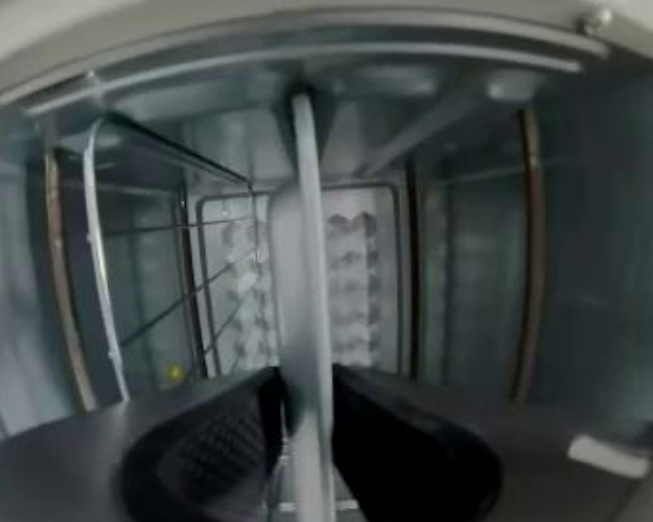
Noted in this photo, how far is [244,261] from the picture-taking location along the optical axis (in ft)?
0.905

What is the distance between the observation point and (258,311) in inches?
11.33

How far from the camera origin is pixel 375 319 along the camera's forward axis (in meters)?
0.287

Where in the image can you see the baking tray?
(304, 244)

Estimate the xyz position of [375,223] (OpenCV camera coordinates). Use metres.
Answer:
(0.046, -0.035, 0.270)

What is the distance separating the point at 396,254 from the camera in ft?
0.882

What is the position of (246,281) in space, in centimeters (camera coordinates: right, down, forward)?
(-7.8, 2.1, 28.0)

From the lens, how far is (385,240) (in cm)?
27.1

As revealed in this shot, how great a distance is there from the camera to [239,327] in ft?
0.944

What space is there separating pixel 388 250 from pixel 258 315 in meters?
0.144

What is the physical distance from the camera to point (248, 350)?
0.967 feet

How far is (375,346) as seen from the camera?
0.292 m
